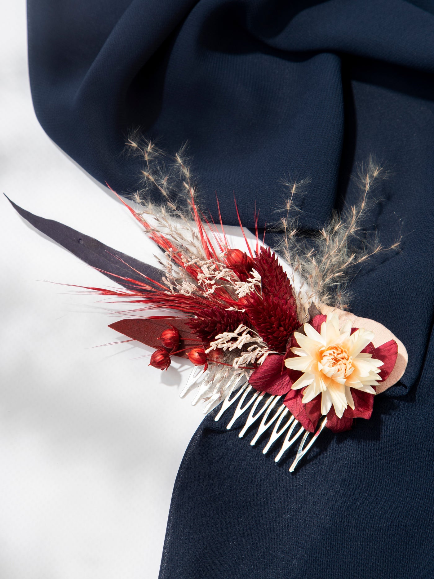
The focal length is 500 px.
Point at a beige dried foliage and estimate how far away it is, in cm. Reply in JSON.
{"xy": [332, 245], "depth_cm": 17.0}
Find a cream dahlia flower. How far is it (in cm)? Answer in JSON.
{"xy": [333, 364], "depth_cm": 14.1}
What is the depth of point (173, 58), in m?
0.188
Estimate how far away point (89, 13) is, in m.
0.196
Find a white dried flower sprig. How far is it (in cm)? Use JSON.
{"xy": [239, 344], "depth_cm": 14.8}
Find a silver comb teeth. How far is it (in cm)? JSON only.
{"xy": [255, 413], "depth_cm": 17.3}
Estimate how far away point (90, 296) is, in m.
0.190
